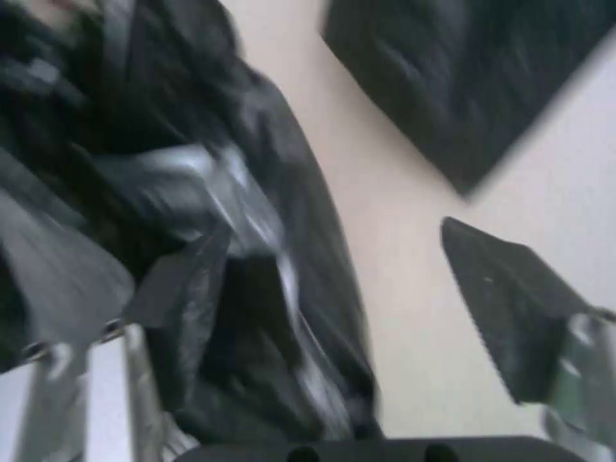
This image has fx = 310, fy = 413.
Q: Give me the range from the camera to the surface at x=590, y=206. Roughly is fine. Write numbers in words.
A: Thirty-four centimetres
Q: Work out how far the surface at x=582, y=211 is from the camera's viewpoint. Roughly is fine. Write numbers in words.
A: Thirty-five centimetres
Q: How far do you reckon the surface at x=574, y=231 is from the surface at x=587, y=97? Roughly is fine. Write numbers in words.
A: Eleven centimetres
